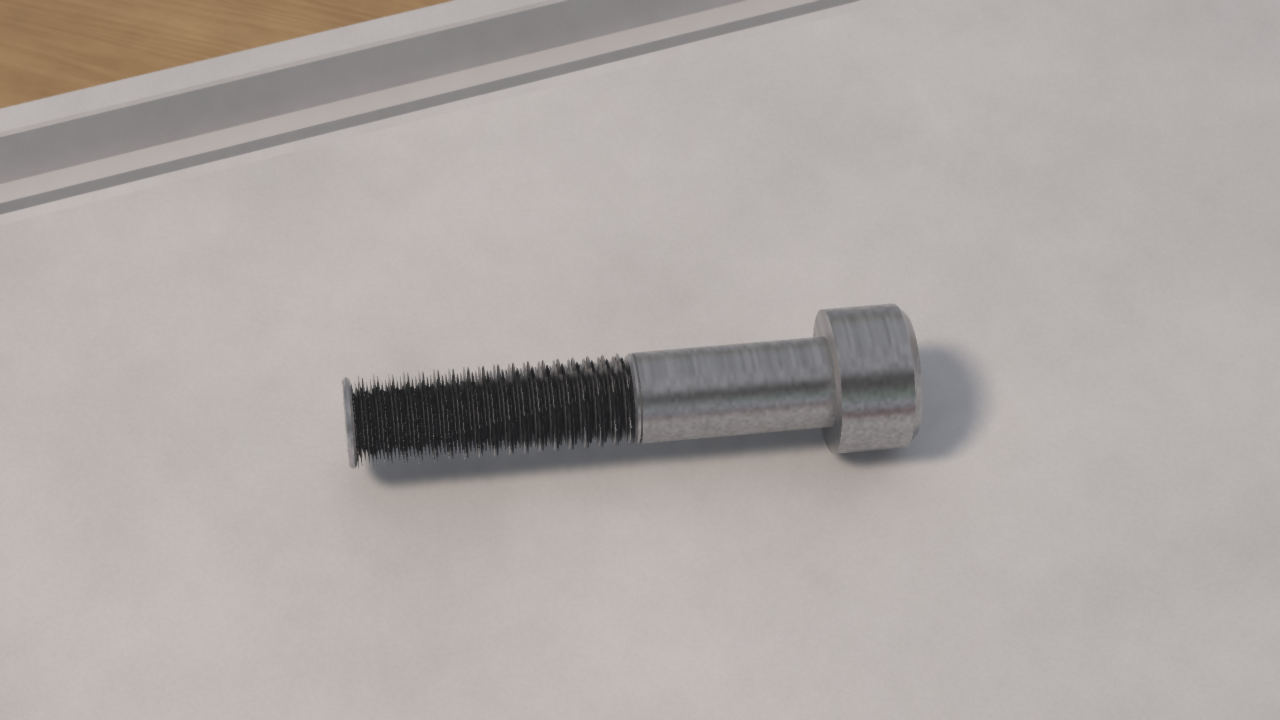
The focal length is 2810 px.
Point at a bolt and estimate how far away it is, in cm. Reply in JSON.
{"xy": [664, 395], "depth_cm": 58.6}
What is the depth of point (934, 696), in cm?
56.6
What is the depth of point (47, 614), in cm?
57.2
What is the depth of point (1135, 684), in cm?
56.9
